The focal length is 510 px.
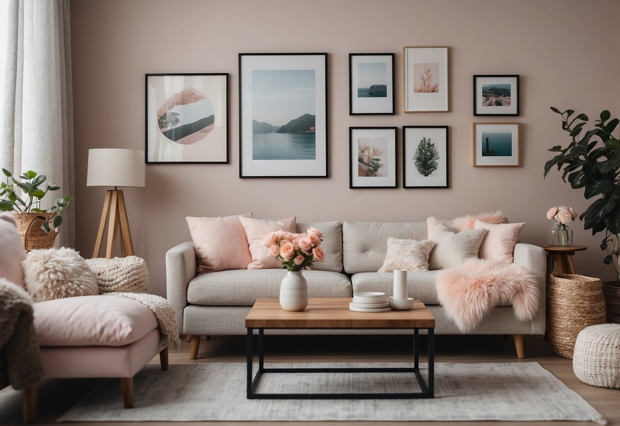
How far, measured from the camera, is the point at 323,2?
164 inches

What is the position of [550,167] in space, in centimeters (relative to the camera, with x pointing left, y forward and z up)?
(-172, 368, 33)

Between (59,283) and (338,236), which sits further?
(338,236)

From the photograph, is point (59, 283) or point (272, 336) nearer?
point (59, 283)

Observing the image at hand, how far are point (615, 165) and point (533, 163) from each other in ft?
3.00

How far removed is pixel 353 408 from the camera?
7.77ft

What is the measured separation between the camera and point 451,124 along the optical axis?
4172 millimetres

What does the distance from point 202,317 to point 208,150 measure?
1.54 metres

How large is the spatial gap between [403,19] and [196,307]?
9.08 feet

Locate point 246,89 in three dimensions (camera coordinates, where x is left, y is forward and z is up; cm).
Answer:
(52, 419, 100)

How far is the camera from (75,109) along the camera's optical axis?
4.22 metres

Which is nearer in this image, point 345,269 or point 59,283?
point 59,283

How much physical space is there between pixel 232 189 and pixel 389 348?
1.78m

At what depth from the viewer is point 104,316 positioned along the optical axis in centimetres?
229

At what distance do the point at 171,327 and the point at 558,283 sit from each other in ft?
7.79

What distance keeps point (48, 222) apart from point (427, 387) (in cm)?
240

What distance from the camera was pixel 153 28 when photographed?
4.19 metres

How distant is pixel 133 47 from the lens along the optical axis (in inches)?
165

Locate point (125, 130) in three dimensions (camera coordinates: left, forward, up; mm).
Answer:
(1518, 4223, 679)

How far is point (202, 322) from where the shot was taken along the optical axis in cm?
321

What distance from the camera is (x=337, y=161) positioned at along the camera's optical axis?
166 inches
